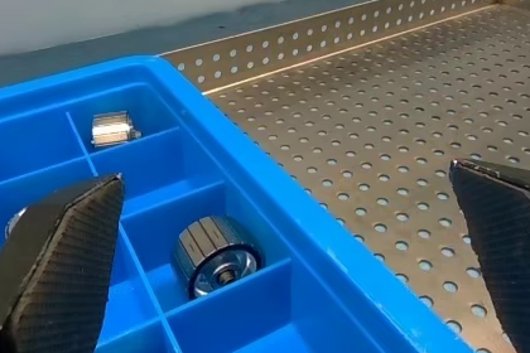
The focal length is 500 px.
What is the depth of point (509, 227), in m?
0.083
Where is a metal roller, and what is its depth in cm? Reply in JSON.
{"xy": [216, 251], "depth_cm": 20.5}
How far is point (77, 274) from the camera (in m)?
0.079
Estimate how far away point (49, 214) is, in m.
0.079
